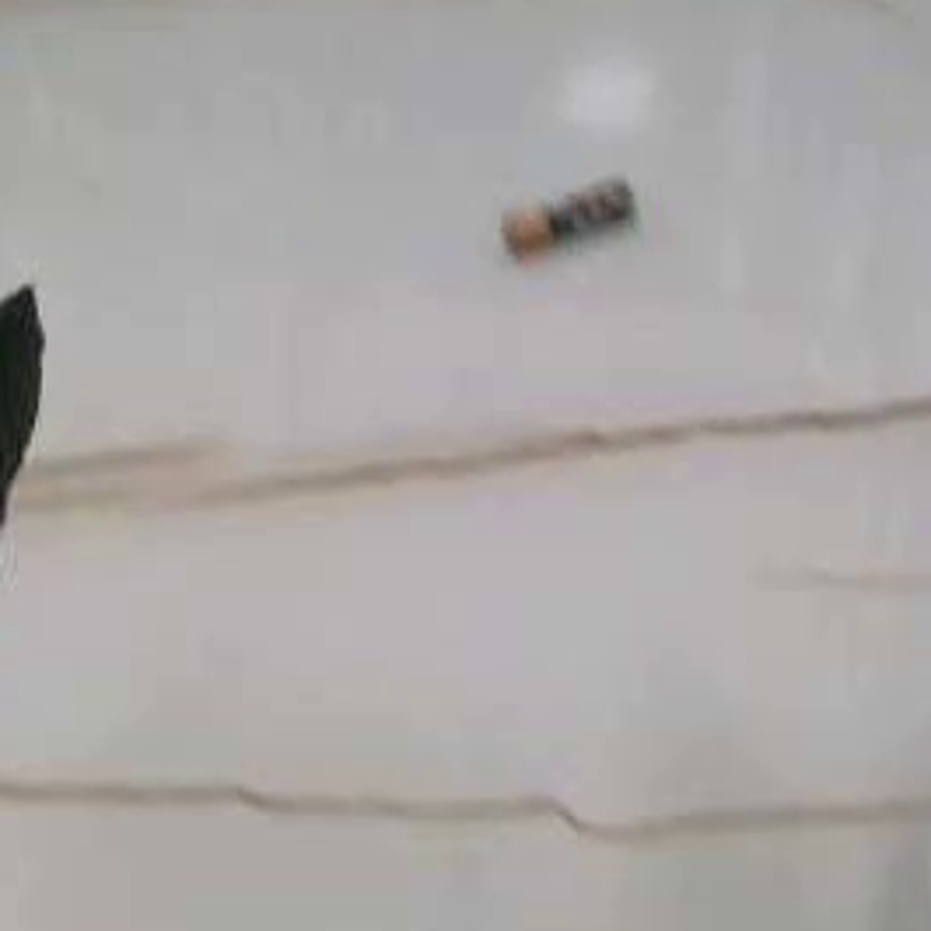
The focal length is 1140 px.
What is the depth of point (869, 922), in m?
0.21
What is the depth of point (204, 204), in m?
0.42
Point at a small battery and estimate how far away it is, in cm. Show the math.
Pixel: (593, 208)
Edges: (504, 240), (630, 198)
Size in the image = sqrt((630 - 504)^2 + (240 - 198)^2) = 133 px
Physical size ≈ 4.3 cm
Distance from the camera = focal length * physical size / size in the image = 1140 * 4.3 / 133 = 36.9 cm
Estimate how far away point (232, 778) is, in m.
0.25
